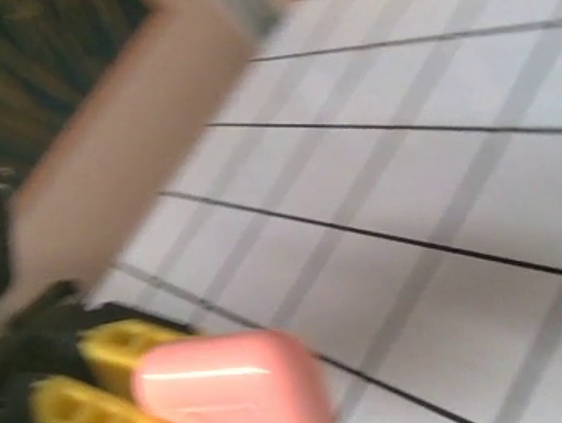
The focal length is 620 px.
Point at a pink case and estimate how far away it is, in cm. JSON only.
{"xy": [248, 387], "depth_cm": 17.4}
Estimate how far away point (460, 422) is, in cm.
33.9
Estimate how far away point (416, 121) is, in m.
0.500
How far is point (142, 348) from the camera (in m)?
0.213
